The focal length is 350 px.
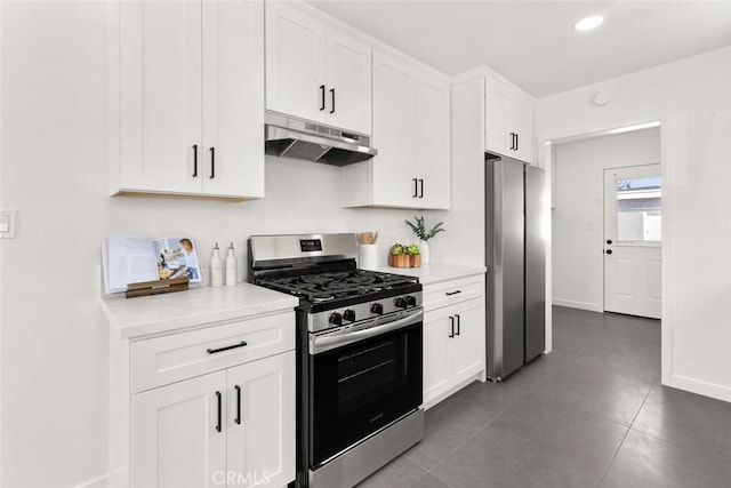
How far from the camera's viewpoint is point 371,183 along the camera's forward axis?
2459 mm

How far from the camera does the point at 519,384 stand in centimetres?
290

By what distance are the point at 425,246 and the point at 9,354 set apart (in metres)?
2.64

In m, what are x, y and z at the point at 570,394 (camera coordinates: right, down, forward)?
(1.58, 1.16, 2.71)

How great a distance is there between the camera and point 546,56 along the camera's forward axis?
2760 millimetres

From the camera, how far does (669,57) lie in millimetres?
2801

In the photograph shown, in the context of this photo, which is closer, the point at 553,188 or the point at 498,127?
the point at 498,127

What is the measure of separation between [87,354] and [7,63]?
4.25 feet

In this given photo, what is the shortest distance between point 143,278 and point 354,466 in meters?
1.39

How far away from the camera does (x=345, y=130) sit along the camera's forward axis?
2283 millimetres

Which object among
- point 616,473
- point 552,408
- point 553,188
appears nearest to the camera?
point 616,473

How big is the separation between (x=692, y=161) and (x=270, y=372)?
11.3 feet

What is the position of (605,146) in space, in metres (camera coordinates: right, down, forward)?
(3.49, -1.41, 5.09)

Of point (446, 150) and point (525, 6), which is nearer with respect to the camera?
point (525, 6)

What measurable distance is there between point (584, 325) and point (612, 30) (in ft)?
11.5

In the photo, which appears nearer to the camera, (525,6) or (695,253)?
(525,6)

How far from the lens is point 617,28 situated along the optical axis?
240 cm

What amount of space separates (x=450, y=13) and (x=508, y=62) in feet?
2.92

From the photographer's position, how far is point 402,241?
315 cm

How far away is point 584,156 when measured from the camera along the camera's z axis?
5.32 m

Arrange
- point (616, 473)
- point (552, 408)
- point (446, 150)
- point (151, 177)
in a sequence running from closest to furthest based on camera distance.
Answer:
point (151, 177) → point (616, 473) → point (552, 408) → point (446, 150)

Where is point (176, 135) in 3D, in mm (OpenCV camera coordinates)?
(-865, -497, 1608)

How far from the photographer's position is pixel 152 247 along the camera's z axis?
70.2 inches
